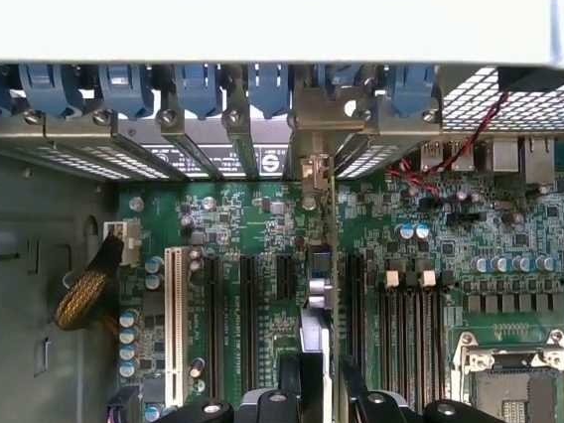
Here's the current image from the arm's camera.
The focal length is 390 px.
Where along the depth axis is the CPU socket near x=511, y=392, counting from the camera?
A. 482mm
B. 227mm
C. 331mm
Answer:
B.
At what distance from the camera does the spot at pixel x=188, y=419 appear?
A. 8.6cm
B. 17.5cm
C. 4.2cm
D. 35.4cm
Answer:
A.
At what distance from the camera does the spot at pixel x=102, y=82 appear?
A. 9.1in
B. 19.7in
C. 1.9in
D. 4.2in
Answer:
D.
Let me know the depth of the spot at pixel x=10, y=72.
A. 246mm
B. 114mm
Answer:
B.
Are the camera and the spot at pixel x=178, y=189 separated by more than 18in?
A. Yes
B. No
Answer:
B.
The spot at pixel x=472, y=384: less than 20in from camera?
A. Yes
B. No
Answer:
A.
